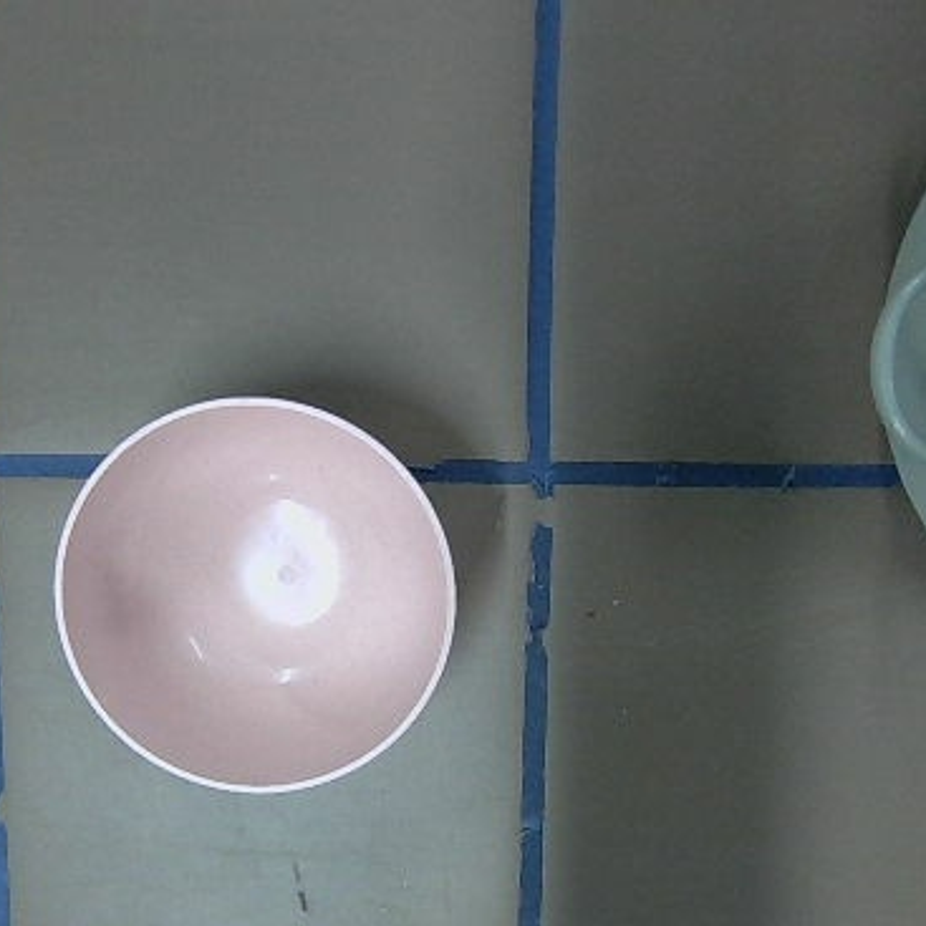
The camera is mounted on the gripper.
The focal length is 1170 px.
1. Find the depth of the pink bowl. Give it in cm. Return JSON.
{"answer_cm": 49.5}
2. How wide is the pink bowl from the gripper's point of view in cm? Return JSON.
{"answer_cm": 14.8}
